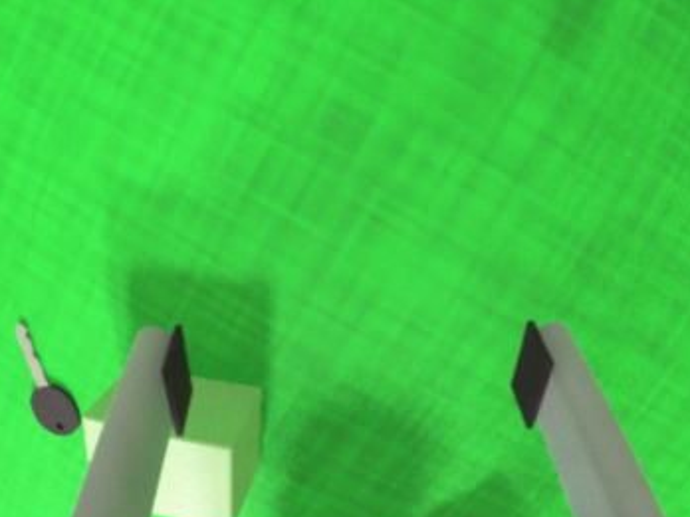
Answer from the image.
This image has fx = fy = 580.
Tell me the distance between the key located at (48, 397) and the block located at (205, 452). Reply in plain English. Straight-line distance, the key located at (48, 397) to the block located at (205, 452): 4 inches.
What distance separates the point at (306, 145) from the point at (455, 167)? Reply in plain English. The point at (306, 145) and the point at (455, 167) sit about 2 inches from each other.
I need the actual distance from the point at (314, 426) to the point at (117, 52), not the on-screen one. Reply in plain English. The estimated distance from the point at (117, 52) to the point at (314, 426) is 7 inches.
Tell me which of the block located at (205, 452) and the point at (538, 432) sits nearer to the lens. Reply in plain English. Checking the block located at (205, 452) against the point at (538, 432), the one with less depth is the block located at (205, 452).
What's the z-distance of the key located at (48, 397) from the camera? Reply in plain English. The key located at (48, 397) sits 9 inches from the camera.
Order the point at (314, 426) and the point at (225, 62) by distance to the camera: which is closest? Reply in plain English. Of the point at (314, 426) and the point at (225, 62), the lower depth value goes to the point at (225, 62).
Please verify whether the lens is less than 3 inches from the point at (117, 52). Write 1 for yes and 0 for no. 0
